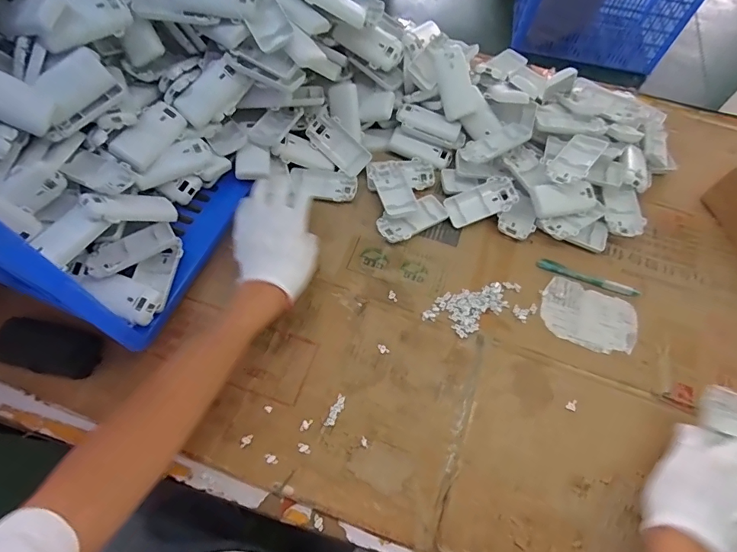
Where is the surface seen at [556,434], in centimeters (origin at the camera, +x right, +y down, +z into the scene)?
(20.5, 17.2, 46.2)

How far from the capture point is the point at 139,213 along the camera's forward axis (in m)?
0.483

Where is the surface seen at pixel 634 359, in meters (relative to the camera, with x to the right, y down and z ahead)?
(0.315, 0.099, 0.503)

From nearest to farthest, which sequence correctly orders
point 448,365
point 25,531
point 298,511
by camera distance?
point 25,531 → point 298,511 → point 448,365

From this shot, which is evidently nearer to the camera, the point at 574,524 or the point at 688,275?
the point at 574,524

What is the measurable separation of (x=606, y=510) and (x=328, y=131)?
56.4cm

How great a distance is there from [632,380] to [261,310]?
16.91 inches

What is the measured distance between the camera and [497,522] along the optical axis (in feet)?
1.391

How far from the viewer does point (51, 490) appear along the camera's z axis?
13.16 inches

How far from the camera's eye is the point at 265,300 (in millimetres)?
453

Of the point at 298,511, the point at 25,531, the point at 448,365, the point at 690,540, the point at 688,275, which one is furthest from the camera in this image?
the point at 688,275

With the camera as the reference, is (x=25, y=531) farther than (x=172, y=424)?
No

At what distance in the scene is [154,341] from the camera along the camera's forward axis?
491mm

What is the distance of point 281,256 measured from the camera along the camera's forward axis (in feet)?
1.591

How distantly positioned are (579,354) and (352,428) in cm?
28.1

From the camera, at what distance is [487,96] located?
0.595m

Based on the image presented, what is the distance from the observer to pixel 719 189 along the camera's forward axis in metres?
0.592

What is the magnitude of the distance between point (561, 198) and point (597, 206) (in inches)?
2.21

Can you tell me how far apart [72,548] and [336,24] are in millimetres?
626

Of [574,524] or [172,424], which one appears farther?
[574,524]

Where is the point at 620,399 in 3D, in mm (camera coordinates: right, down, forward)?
(279, 137, 470)

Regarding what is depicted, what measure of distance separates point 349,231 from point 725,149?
0.602m

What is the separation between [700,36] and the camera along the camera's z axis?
182.7cm
